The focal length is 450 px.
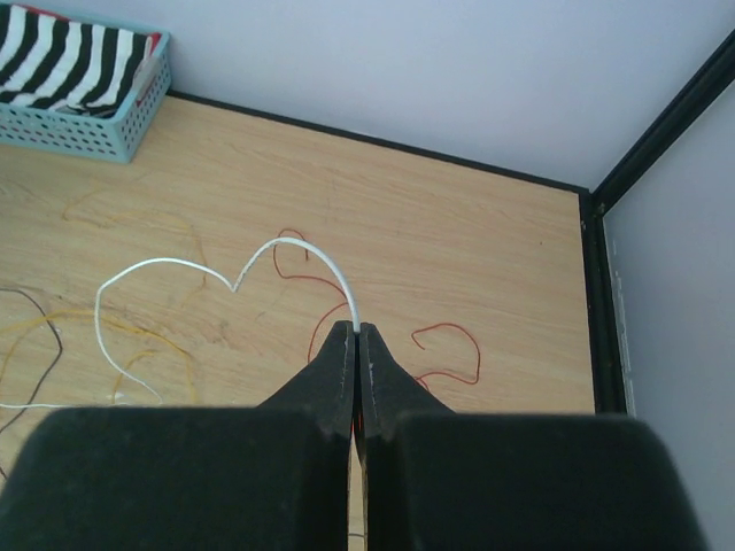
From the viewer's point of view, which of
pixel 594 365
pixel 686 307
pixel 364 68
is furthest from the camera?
pixel 364 68

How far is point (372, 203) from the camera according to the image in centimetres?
64.2

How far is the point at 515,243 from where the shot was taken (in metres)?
0.635

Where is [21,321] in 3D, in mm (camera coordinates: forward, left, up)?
(493, 386, -48)

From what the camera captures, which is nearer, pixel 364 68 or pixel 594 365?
pixel 594 365

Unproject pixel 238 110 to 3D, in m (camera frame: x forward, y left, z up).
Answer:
(0.716, 0.210, 0.267)

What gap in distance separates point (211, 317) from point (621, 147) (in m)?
0.630

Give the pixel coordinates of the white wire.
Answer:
(173, 262)

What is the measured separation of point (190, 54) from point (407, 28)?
335 millimetres

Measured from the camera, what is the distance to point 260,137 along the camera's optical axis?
0.680 metres

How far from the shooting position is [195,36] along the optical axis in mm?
650

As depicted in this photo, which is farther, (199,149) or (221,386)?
(199,149)

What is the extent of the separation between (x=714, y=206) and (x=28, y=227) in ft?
2.705

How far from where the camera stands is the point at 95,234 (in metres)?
0.561

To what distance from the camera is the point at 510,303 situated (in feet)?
1.921

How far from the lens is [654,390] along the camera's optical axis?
549 mm

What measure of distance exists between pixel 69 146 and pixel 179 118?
0.155 meters

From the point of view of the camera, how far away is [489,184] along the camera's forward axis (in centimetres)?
68.8
